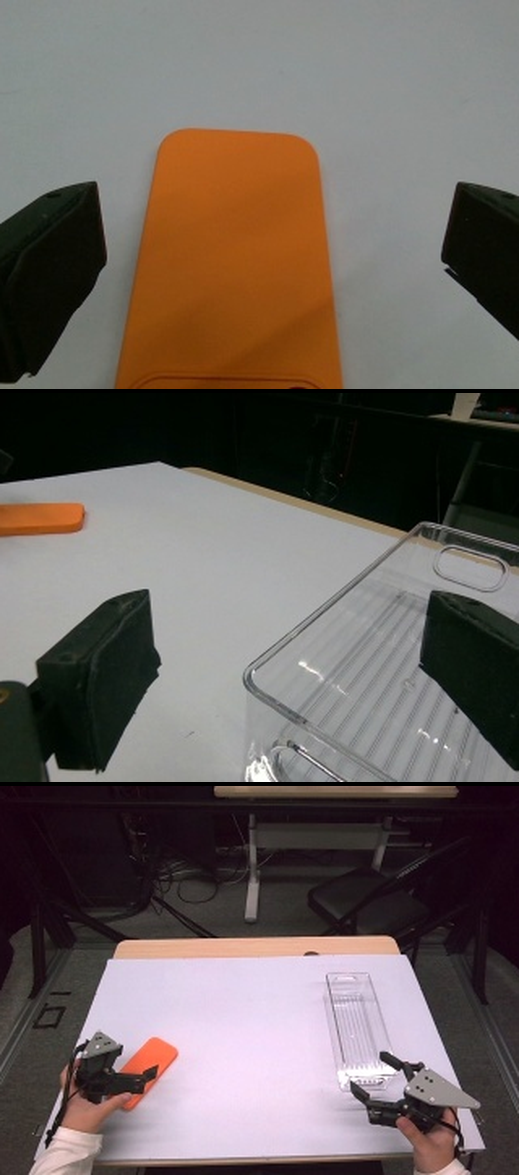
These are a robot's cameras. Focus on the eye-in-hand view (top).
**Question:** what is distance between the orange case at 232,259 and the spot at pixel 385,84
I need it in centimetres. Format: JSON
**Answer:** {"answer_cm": 14.8}

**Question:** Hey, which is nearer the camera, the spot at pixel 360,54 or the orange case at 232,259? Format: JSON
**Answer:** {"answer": "orange case at 232,259"}

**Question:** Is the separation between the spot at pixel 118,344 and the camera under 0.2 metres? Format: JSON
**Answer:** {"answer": true}

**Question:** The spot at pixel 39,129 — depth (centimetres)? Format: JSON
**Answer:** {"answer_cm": 17.4}

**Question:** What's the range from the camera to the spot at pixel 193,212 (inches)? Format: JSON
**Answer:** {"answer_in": 5.8}

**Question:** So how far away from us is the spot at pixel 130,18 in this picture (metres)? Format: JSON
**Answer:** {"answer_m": 0.225}

